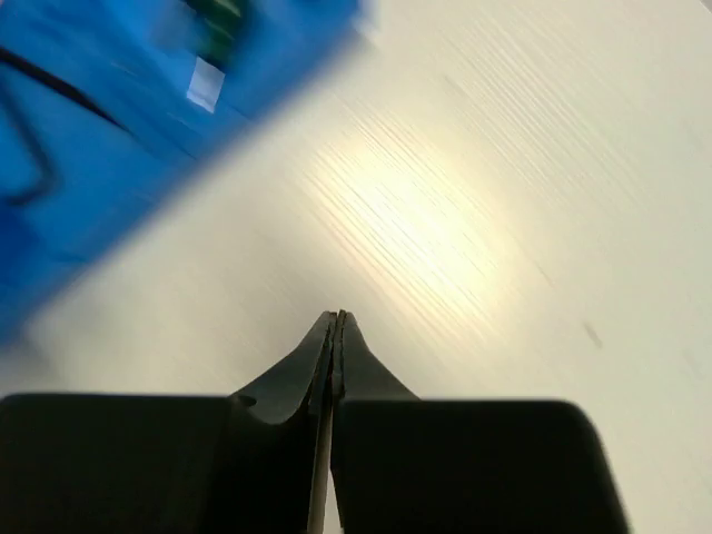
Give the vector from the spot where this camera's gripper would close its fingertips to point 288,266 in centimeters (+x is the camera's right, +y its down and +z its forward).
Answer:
(-4.3, -2.2, 17.2)

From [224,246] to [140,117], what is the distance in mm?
114

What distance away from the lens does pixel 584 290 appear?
312mm

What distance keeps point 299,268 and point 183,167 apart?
115 millimetres

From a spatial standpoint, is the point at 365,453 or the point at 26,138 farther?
the point at 26,138

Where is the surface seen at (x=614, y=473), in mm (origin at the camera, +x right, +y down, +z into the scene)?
(189, 146, 315)

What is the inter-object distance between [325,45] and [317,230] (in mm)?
134

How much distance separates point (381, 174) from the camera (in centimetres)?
31.6

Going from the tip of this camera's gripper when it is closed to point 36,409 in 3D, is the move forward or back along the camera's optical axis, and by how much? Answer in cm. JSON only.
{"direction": "back", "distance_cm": 11.6}

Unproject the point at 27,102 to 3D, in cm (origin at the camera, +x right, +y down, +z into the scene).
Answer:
(-24.8, -12.9, 32.4)

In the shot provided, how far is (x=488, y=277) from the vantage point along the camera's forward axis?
0.315 metres

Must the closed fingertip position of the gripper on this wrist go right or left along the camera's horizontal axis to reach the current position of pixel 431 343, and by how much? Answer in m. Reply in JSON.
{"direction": "right", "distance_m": 0.061}

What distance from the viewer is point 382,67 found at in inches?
12.36

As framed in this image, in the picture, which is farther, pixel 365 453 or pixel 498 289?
pixel 498 289

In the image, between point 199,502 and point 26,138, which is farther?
point 26,138

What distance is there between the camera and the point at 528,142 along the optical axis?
1.019ft

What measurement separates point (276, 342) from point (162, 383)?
93 mm

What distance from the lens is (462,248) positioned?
1.033ft

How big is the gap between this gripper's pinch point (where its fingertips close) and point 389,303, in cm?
17.2

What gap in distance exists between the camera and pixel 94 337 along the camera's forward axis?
330 mm

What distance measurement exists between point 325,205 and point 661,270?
0.246 m

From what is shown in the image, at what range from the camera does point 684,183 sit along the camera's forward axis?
0.306m

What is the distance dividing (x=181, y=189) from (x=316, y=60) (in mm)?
137

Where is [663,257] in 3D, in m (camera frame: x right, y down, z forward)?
(0.220, -0.012, 0.309)

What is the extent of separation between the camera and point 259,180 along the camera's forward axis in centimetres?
32.0
